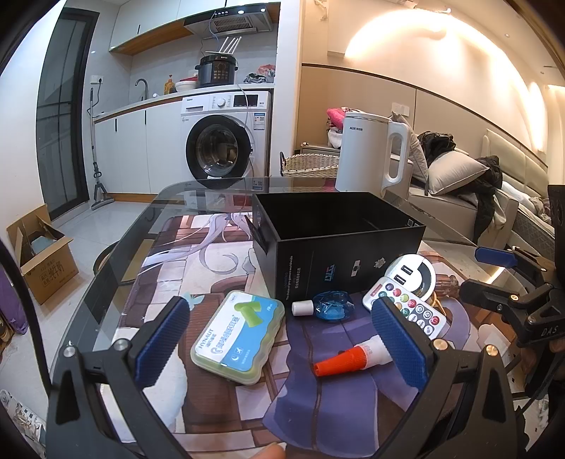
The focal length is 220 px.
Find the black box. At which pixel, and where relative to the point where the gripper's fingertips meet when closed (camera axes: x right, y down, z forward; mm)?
(339,244), offset (50, -27, 50)

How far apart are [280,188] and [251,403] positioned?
54.4 cm

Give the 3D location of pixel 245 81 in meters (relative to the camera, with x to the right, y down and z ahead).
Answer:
(-0.243, -1.046, 1.197)

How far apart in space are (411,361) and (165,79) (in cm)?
249.9

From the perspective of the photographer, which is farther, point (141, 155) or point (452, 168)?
point (141, 155)

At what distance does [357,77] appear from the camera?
1.410 meters

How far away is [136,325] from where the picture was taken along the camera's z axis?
6.14 inches

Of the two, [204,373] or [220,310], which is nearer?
[204,373]

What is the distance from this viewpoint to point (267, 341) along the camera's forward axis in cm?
14.8

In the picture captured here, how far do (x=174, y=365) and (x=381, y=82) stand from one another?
212.1cm

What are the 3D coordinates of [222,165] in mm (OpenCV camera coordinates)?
(-395, -465, 1367)

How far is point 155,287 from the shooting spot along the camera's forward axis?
205mm

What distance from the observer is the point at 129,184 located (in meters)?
1.592

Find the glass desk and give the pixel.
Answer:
[106, 293]

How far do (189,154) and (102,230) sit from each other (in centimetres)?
88.4

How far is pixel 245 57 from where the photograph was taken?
4.683 feet

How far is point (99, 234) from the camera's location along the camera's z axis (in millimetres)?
1160

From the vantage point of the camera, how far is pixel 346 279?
20.5 centimetres

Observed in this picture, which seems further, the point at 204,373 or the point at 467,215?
the point at 467,215
